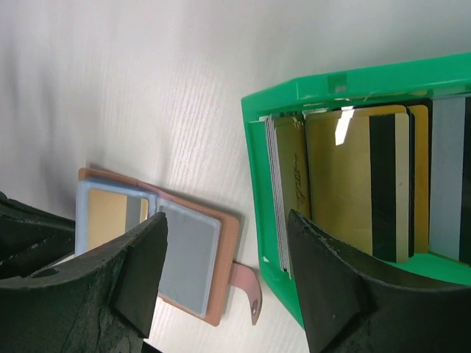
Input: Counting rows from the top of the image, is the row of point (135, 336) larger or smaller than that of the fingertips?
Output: Larger.
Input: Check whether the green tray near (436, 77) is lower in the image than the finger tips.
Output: No.
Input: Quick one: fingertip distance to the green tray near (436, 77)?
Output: 0.105 m.
